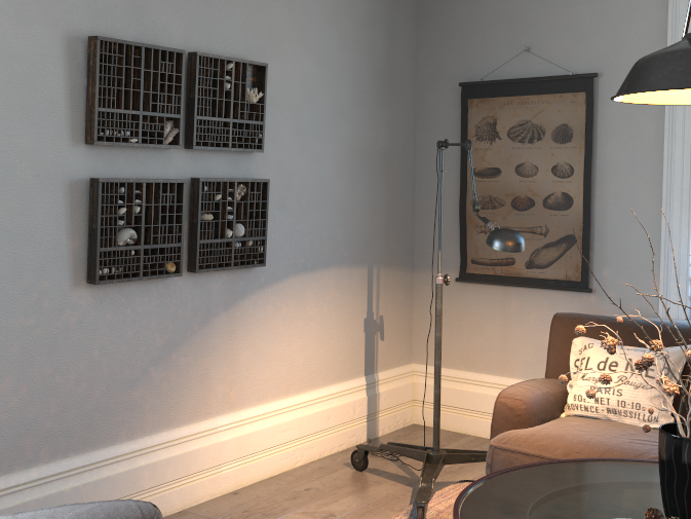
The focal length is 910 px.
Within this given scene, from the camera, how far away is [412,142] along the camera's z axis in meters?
5.41

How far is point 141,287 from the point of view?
3747 millimetres

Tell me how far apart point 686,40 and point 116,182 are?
2.11 m

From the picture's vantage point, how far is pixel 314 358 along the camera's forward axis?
4755 millimetres

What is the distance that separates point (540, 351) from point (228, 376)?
1820 mm

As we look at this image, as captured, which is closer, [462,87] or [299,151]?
[299,151]

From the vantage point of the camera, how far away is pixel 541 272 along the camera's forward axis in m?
5.01

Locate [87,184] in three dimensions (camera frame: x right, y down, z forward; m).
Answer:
(-1.01, -0.29, 3.49)

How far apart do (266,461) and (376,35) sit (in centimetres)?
237

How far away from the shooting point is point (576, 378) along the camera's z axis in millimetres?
4137

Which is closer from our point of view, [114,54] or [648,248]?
[114,54]

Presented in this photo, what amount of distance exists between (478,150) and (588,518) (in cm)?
285

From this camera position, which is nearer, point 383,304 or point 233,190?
point 233,190

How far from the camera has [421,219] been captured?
17.9 feet

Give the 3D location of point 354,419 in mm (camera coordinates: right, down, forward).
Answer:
(48, 876, 5026)

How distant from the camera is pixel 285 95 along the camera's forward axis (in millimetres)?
4441

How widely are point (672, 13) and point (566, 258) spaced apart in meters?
1.32

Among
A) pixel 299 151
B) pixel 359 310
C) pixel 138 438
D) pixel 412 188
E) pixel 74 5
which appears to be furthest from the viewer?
pixel 412 188

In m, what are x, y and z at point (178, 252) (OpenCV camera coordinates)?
(-0.71, -0.03, 3.84)

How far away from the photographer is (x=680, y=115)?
4.56 metres

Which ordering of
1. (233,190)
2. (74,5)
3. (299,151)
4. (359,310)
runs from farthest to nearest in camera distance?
1. (359,310)
2. (299,151)
3. (233,190)
4. (74,5)

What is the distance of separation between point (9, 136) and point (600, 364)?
2.62 m

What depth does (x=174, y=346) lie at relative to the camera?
392 centimetres
